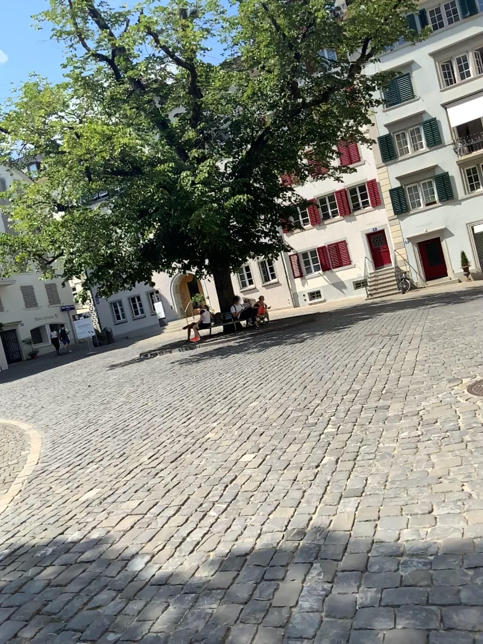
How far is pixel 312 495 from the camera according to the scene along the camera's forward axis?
3.44 m

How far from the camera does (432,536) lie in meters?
2.66

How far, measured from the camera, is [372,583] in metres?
2.37

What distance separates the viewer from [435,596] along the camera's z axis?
7.20ft

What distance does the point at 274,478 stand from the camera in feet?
12.7

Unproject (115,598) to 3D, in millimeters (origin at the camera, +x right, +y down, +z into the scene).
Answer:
(-649, 1428, 2760)

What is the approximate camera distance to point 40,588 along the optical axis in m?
3.01

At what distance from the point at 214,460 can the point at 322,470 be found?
3.74 ft

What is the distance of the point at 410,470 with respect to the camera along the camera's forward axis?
3.49 meters

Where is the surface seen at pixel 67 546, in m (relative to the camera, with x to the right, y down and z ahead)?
(-1.12, 1.45, 3.45)

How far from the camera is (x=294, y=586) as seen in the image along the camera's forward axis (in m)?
2.50

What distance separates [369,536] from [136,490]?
7.01 ft

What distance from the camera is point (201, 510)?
11.9ft

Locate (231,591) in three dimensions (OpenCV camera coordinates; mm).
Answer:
(-53, 1302, 2586)
